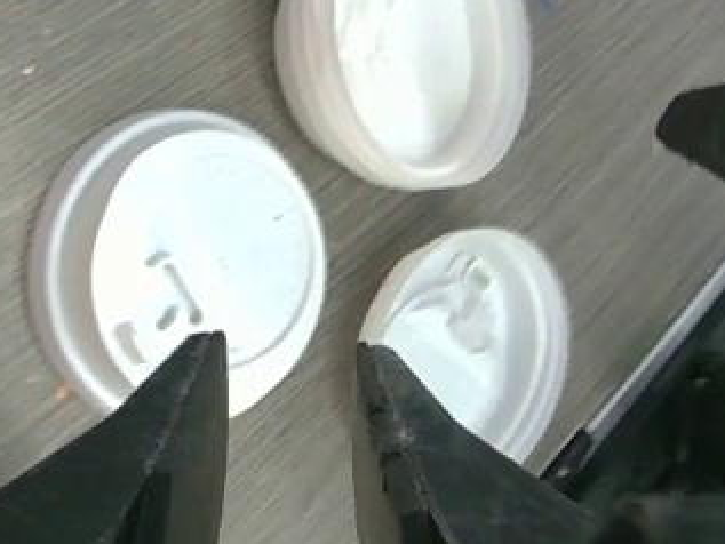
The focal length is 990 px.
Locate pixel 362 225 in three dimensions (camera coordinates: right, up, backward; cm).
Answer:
(-0.1, 1.6, -32.4)

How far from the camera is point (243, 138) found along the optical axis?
0.271m

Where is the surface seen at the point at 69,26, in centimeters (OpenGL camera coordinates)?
(-7.7, 6.4, -25.2)

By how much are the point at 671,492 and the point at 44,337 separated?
0.293 metres

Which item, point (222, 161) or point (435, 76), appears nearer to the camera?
point (222, 161)

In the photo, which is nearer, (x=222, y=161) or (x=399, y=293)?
(x=222, y=161)

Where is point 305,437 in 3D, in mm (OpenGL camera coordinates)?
(-19, -52, -313)

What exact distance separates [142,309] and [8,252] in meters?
0.037

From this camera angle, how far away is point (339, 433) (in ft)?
1.057

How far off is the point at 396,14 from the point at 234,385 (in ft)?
0.391

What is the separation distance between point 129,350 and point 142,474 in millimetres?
163

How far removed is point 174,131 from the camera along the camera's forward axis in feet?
0.856

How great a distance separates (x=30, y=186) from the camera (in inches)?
9.76

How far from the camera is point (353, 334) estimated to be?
324mm

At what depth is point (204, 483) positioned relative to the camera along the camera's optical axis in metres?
0.124

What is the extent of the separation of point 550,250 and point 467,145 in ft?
0.300

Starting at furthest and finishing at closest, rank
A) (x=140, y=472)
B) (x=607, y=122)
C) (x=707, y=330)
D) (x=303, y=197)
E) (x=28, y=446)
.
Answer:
(x=707, y=330) > (x=607, y=122) > (x=303, y=197) > (x=28, y=446) > (x=140, y=472)

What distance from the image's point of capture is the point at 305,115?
0.287 meters

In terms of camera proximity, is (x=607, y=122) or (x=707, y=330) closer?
(x=607, y=122)

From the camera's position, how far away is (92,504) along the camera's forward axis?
0.083 meters

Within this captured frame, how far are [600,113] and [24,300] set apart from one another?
25.2 centimetres

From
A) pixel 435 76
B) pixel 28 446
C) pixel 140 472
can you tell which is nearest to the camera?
pixel 140 472

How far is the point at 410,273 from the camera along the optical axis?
31.6 cm
